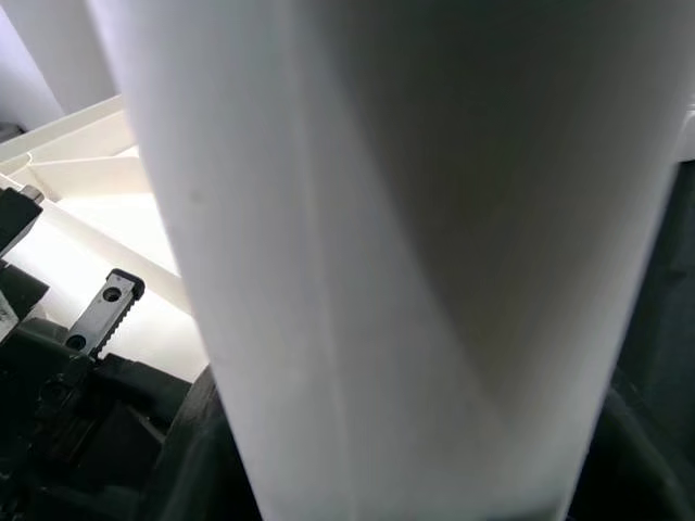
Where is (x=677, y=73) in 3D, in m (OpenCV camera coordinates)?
(0.031, -0.017, 0.041)

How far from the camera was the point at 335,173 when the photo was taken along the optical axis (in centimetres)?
4.1

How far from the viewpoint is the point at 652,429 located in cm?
6.1

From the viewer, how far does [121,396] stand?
0.583ft

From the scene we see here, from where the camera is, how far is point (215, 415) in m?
0.064

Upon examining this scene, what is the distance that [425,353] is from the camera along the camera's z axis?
0.162 ft

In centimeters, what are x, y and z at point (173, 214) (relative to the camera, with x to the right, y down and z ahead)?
(-1.9, -0.4, 4.7)

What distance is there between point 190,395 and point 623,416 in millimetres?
65

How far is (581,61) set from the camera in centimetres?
3.8

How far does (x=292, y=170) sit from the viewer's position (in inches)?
1.62

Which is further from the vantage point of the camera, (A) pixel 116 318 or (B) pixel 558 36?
(A) pixel 116 318

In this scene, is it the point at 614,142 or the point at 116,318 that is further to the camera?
the point at 116,318

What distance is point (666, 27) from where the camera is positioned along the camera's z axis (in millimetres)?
39

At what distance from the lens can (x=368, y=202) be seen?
42 millimetres

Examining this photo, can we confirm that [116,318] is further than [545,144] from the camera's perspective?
Yes

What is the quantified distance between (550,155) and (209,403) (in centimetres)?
5.6

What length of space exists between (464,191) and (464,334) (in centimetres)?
1.6

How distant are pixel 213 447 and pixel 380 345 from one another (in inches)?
1.19

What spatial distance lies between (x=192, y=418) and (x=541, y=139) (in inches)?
2.30

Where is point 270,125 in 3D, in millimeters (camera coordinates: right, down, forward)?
(-7, -12, 40)
